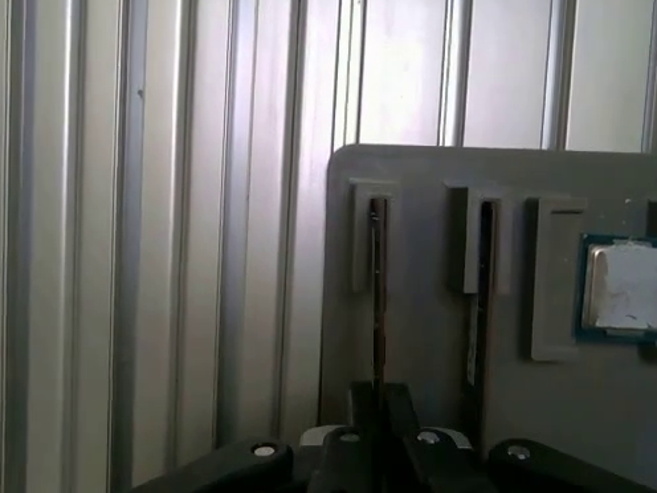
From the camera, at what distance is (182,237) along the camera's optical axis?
0.638 ft

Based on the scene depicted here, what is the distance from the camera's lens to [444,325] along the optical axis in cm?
18.9

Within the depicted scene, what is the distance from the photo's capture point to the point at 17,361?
0.198 meters

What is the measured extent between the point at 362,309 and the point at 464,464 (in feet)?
0.302

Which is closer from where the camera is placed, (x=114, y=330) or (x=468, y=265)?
(x=468, y=265)

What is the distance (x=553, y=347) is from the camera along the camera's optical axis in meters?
0.181

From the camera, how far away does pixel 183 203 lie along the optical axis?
194 millimetres

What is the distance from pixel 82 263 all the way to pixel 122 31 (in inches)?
3.38

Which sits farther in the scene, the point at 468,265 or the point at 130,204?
the point at 130,204

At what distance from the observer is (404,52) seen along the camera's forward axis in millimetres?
190

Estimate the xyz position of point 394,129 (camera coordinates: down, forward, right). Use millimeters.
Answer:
(-43, 191, 24)

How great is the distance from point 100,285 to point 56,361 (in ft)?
0.109

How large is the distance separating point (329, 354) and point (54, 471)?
4.51 inches

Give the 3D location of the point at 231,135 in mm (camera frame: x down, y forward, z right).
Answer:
(-40, 192, -36)

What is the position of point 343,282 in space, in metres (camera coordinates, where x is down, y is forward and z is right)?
(0.013, 0.189, 0.006)

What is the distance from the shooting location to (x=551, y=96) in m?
0.191

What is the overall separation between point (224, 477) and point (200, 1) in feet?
0.531

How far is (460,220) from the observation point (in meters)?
0.174

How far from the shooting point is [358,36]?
0.621 ft

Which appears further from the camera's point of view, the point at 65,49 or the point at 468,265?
the point at 65,49

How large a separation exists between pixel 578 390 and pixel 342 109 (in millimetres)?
135
